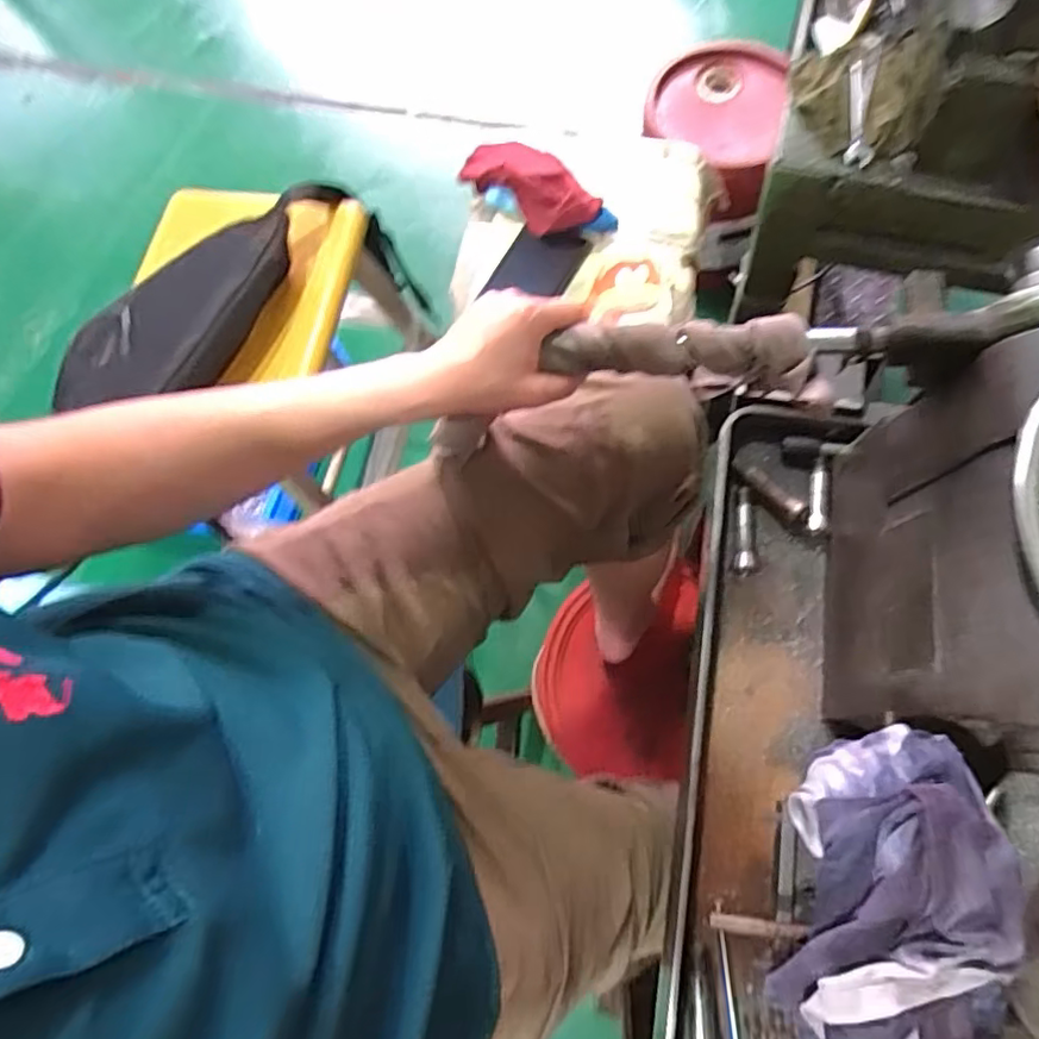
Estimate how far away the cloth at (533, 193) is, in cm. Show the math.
Edges: (477, 147), (590, 225)
Physical span ~ 14.9 cm
Span in the image = sqrt((590 - 477)**2 + (225 - 147)**2) = 137 px
Focal length ~ 690 px
Distance = focal length * physical span / span in the image = 690 * 14.9 / 137 = 75.0 cm
